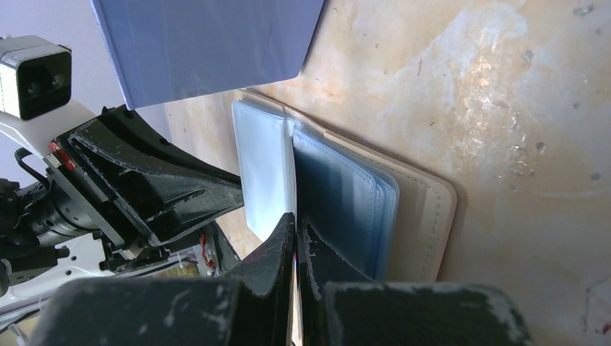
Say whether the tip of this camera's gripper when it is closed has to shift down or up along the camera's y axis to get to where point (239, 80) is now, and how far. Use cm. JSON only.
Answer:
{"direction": "up", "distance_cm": 5.8}

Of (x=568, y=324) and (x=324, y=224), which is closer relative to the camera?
(x=568, y=324)

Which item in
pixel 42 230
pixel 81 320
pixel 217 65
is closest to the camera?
pixel 81 320

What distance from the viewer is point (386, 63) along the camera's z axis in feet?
0.314

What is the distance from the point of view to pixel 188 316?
0.101 feet

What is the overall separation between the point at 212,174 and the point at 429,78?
0.598 ft

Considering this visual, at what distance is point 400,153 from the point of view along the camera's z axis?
0.101 m

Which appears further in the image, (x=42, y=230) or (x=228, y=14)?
(x=42, y=230)

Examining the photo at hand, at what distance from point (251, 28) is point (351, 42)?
34mm

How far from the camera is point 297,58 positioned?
0.127 metres

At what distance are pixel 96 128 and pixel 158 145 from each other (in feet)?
0.137

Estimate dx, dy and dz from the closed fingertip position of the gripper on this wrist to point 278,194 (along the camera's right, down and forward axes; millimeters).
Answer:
(-12, -9, 31)

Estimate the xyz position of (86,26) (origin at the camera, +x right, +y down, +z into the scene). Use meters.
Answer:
(-0.435, -0.295, 0.611)

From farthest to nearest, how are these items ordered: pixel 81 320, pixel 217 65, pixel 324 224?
pixel 324 224 > pixel 217 65 > pixel 81 320

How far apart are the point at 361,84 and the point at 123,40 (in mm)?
74

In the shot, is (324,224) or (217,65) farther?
(324,224)

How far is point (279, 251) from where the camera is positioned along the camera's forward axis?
0.308ft

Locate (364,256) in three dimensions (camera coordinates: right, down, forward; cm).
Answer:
(2.3, 3.1, 11.9)

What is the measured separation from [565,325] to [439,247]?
0.033 metres

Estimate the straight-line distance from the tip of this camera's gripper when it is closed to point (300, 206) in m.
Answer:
0.011

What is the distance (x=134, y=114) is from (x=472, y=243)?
0.246m

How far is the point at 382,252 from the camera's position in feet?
0.365

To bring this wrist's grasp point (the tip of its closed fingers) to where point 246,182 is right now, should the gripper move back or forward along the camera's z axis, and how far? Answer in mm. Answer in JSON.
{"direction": "forward", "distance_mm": 62}

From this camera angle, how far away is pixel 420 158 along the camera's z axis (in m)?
0.094

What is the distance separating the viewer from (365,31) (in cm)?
10.0

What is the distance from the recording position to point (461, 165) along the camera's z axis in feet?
0.270

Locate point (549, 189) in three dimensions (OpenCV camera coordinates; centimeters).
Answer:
(5.2, 0.3, 6.5)
